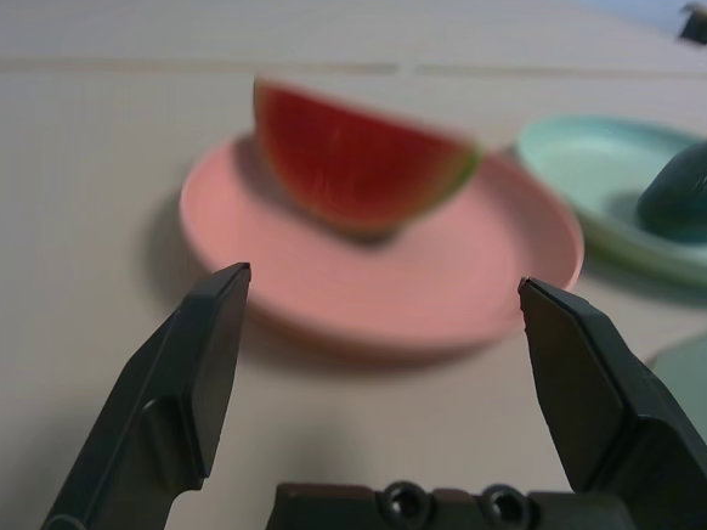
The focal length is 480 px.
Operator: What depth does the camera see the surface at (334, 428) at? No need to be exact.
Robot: Approximately 16 cm
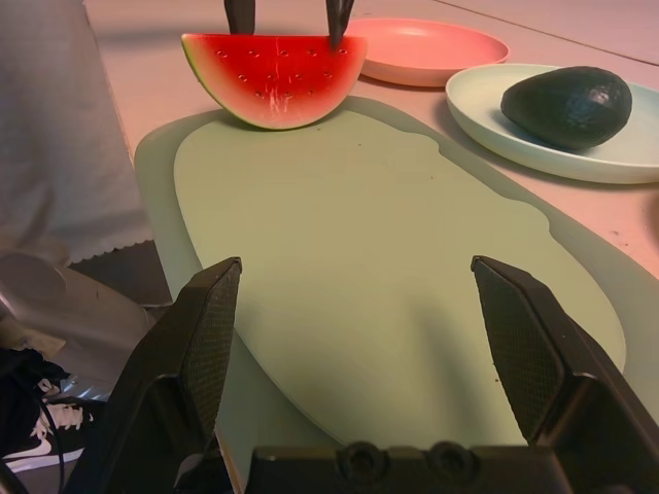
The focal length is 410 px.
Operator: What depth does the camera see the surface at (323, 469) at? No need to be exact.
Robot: Approximately 6 cm
